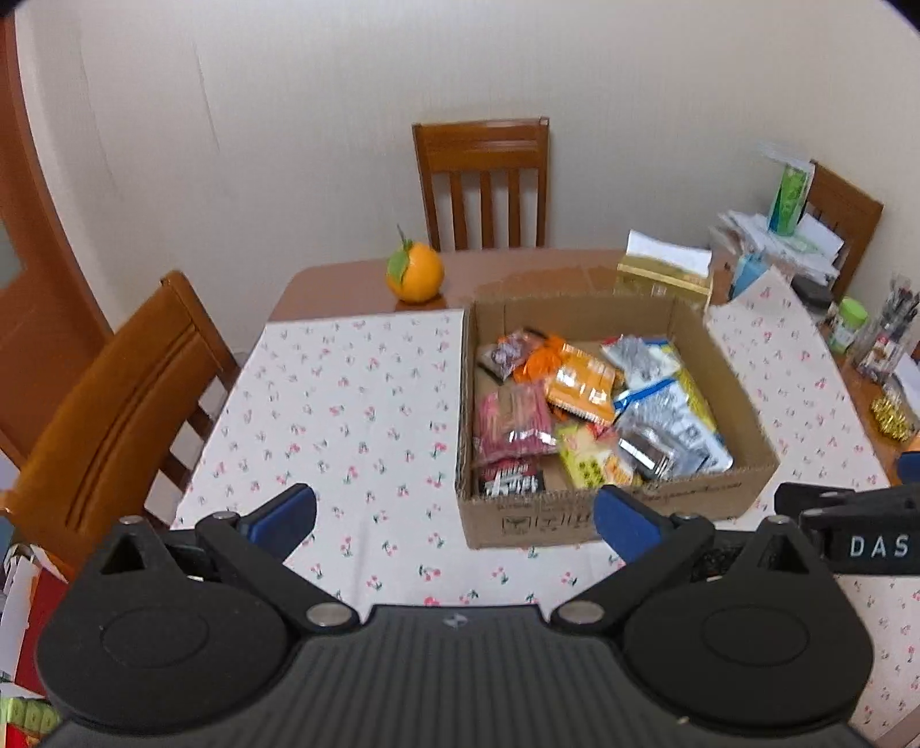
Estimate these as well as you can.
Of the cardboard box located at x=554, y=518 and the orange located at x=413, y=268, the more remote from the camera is the orange.
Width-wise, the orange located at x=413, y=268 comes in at 3.0 inches.
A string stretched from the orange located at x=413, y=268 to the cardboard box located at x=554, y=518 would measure 14.9 inches.
